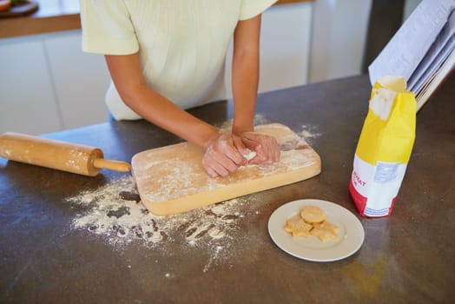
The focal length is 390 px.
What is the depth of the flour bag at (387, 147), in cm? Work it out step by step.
Edges: (402, 77), (365, 216)
Physical span ≈ 25.8 cm
Span in pixels = √((402 − 365)² + (216 − 77)²) = 144 px
Distance from the camera = focal length × physical span ÷ span in pixels = 390 × 25.8 ÷ 144 = 69.9 cm
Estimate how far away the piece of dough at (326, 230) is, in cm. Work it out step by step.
Edges: (310, 230), (338, 230)
Physical span ≈ 5.0 cm
Span in pixels = 338 − 310 = 28 px
Distance from the camera = focal length × physical span ÷ span in pixels = 390 × 5.0 ÷ 28 = 69.6 cm
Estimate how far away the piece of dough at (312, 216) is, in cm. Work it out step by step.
Edges: (299, 215), (326, 215)
Physical span ≈ 5.0 cm
Span in pixels = 326 − 299 = 27 px
Distance from the camera = focal length × physical span ÷ span in pixels = 390 × 5.0 ÷ 27 = 72.2 cm
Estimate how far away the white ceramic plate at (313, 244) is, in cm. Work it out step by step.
Edges: (267, 229), (364, 229)
Physical span ≈ 17.4 cm
Span in pixels = 364 − 267 = 97 px
Distance from the camera = focal length × physical span ÷ span in pixels = 390 × 17.4 ÷ 97 = 70.0 cm
